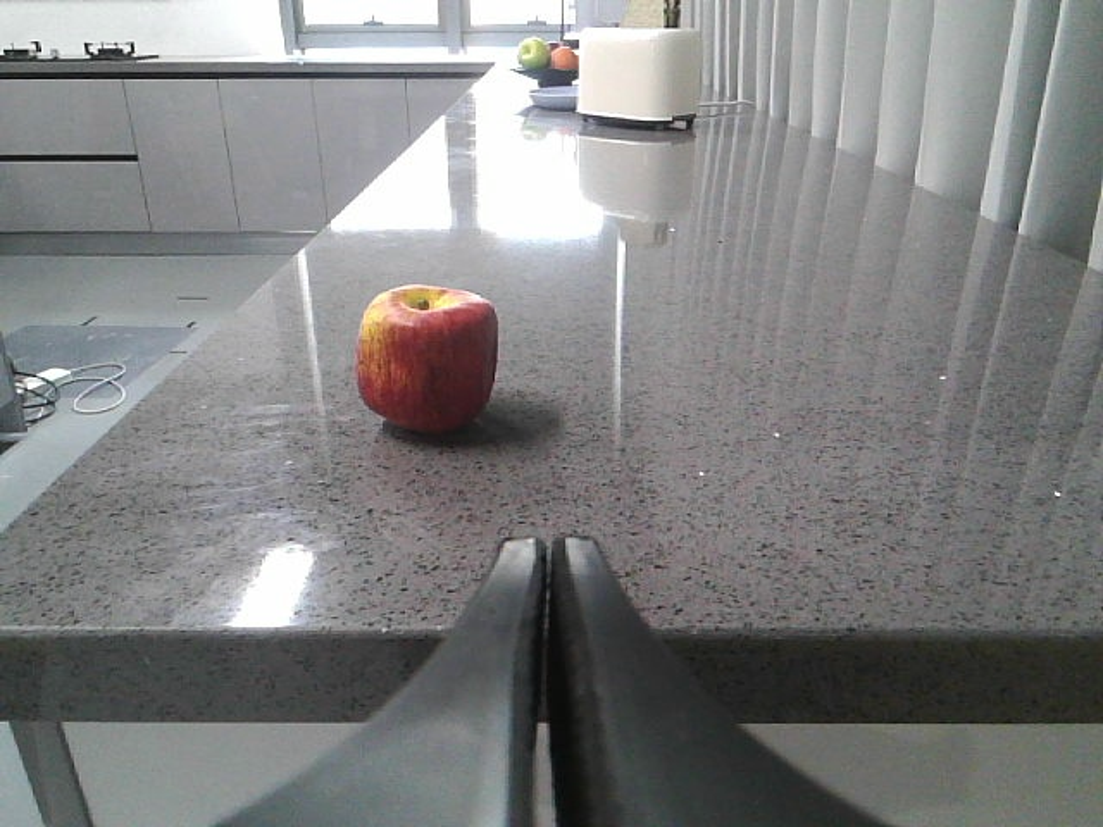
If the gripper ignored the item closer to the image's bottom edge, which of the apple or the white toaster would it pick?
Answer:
the white toaster
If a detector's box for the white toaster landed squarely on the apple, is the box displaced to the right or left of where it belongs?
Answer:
left
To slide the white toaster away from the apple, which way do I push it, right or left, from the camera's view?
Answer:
right
